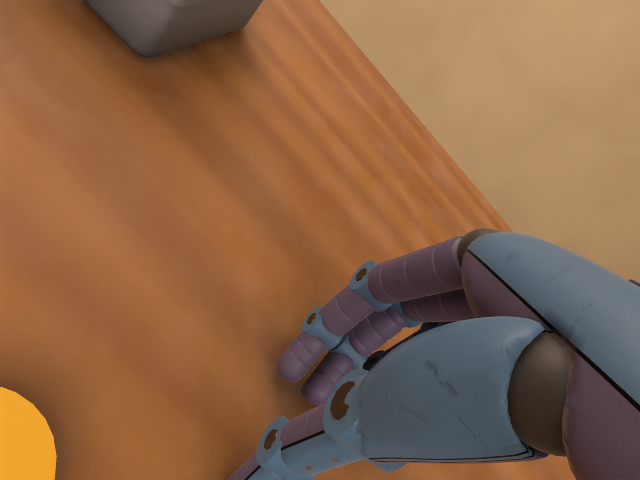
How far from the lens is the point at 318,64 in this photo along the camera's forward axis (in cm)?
38.0

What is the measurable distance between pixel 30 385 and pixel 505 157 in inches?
70.83

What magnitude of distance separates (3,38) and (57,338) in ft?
0.452

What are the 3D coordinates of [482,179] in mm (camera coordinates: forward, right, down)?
(1769, 677, -252)

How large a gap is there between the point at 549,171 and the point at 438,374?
1.819 m

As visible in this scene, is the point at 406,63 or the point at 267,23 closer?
the point at 267,23

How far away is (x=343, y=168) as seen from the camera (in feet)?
1.065

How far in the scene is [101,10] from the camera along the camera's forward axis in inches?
8.86

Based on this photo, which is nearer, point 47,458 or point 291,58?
point 47,458

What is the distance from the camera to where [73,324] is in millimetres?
152

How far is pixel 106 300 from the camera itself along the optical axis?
163 millimetres

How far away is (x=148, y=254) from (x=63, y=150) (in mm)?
56

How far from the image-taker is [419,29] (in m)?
1.549

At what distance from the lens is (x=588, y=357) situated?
0.234ft

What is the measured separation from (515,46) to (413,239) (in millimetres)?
1444

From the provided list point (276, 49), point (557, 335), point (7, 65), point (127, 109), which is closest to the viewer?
point (557, 335)

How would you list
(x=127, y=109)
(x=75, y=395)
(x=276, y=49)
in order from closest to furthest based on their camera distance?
1. (x=75, y=395)
2. (x=127, y=109)
3. (x=276, y=49)

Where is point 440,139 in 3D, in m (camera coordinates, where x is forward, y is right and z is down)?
(1.740, 0.494, -0.412)

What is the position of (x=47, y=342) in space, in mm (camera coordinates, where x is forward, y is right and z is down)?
(144, -92, 35)

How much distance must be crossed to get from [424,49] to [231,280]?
1.613 meters

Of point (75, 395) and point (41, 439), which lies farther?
point (75, 395)

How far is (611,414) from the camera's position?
0.063 meters

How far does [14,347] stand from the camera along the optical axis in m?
0.137
